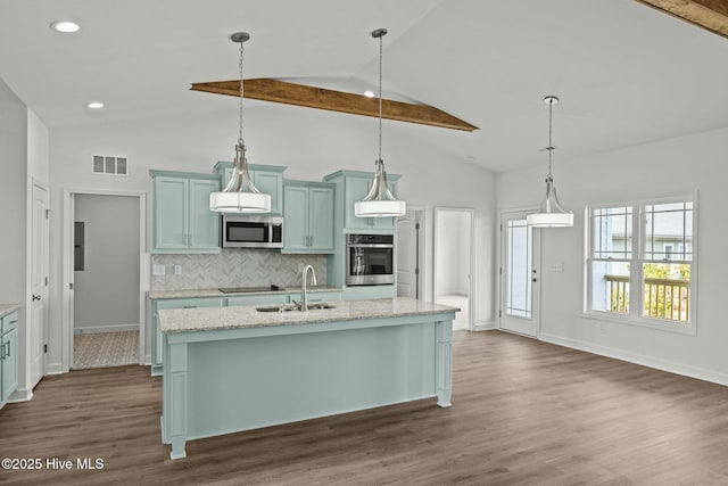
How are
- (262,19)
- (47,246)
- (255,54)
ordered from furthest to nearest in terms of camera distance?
(47,246)
(255,54)
(262,19)

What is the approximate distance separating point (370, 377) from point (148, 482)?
1825 mm

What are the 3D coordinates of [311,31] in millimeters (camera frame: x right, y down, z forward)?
(-403, -1613, 3637)

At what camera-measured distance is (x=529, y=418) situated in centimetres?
390

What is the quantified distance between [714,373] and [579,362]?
1322 mm

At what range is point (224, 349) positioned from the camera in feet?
11.4

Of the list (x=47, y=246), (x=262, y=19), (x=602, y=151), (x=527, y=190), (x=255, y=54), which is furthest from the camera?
(x=527, y=190)

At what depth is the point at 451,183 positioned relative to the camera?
300 inches

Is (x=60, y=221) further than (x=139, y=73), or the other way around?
(x=60, y=221)

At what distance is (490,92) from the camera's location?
17.2 feet

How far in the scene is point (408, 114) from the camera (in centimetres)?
608

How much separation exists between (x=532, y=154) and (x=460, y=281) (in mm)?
6164

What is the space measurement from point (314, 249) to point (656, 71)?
160 inches

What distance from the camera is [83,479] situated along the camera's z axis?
2.85 m

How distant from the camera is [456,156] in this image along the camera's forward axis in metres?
7.62

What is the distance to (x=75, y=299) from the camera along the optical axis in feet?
23.8

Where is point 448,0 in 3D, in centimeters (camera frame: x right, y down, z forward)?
(68, -194, 382)

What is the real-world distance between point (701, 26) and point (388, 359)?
3.38m

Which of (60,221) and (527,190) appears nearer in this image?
(60,221)

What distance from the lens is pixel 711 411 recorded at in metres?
4.12

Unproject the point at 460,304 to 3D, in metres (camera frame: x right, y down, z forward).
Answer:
(2.16, 1.38, 10.73)

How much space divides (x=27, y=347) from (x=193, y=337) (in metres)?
2.24

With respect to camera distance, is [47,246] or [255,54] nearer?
[255,54]
